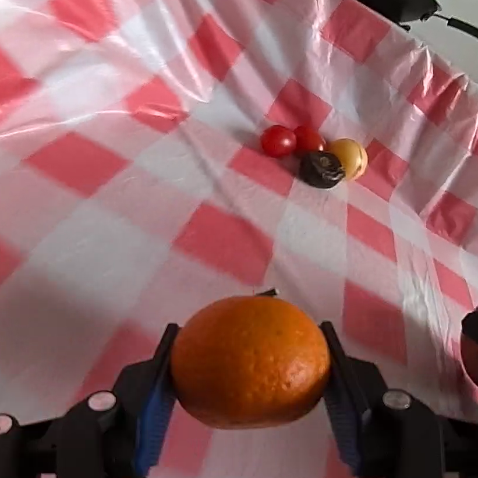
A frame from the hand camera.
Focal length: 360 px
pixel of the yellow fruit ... (349, 156)
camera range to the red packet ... No red packet in this image
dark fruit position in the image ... (321, 170)
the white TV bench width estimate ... White TV bench not found
